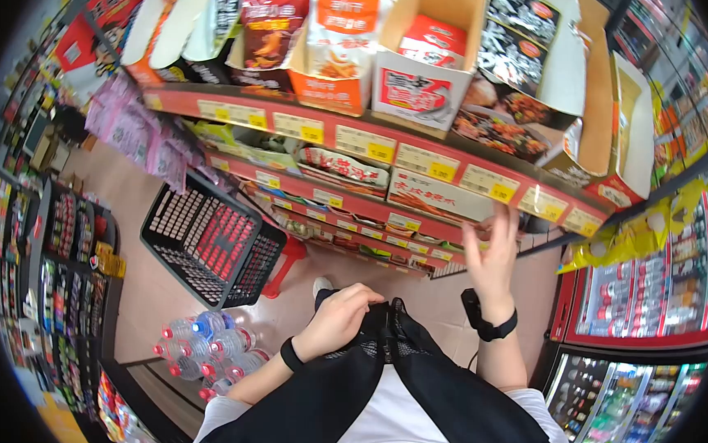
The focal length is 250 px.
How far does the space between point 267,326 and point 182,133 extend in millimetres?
1157

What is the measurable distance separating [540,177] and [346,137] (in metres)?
0.20

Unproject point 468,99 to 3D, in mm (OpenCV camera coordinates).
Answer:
(89, -92, 164)

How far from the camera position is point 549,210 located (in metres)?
0.22

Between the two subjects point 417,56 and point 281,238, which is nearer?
point 417,56

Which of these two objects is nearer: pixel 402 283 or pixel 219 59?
pixel 219 59

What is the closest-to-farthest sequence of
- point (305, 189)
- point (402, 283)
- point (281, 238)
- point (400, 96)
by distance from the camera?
point (400, 96), point (305, 189), point (281, 238), point (402, 283)

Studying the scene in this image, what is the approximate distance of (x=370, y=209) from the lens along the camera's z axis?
478 millimetres

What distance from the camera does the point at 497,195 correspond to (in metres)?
0.23

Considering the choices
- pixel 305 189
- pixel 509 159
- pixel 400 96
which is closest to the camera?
pixel 400 96

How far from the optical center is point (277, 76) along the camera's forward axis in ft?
0.65

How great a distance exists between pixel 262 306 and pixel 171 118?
115.0 centimetres

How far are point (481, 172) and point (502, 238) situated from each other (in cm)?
9.4

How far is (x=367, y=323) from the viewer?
425mm

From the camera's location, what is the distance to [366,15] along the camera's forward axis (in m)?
0.16

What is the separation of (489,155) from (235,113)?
0.946 feet

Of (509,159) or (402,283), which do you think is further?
(402,283)

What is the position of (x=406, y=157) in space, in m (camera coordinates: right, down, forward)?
(0.051, -0.063, 0.239)

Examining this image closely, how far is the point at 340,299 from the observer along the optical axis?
33.4 centimetres

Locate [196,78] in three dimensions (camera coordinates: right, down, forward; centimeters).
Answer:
(-19.7, -16.9, 22.8)

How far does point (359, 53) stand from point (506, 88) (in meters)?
0.13

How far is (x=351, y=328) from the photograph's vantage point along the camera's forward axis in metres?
0.33

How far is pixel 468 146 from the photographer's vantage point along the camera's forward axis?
0.689 ft
